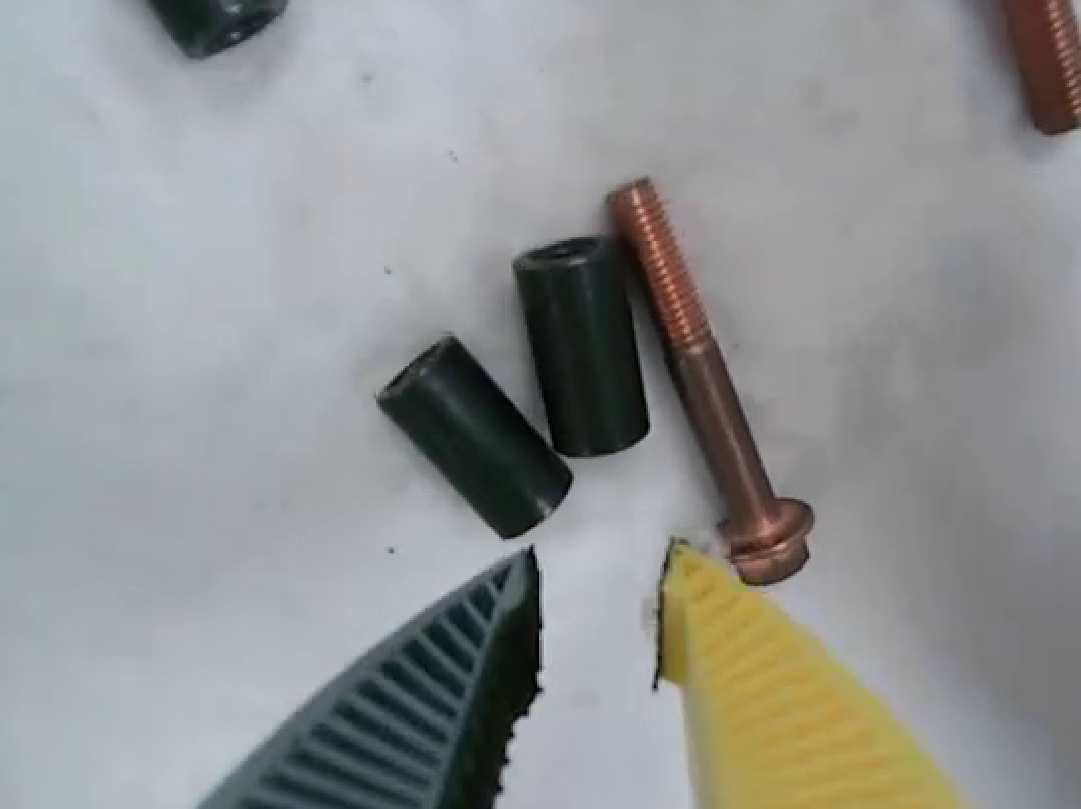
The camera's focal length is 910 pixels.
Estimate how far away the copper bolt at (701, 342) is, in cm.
16.8
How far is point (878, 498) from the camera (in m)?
0.177
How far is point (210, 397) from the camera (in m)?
0.175
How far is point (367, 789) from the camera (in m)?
0.088
